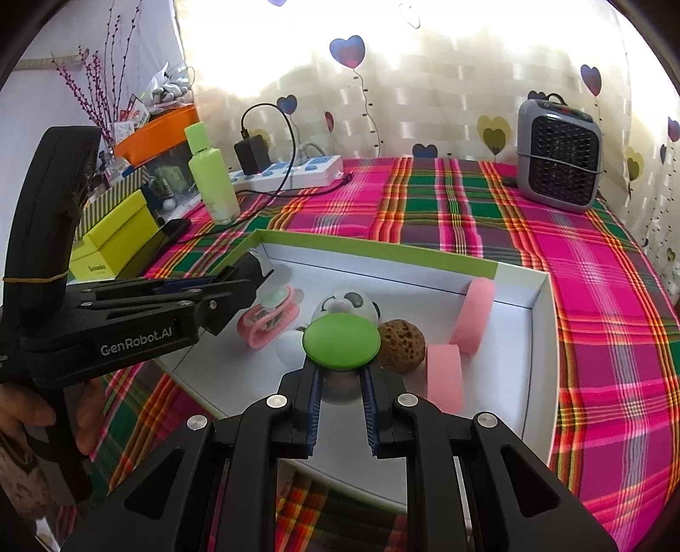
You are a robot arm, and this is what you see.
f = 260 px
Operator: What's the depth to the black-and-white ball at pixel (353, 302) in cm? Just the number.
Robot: 16.4
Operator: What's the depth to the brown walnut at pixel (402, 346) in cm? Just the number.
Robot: 13.0
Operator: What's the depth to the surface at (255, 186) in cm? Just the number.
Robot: 40.0
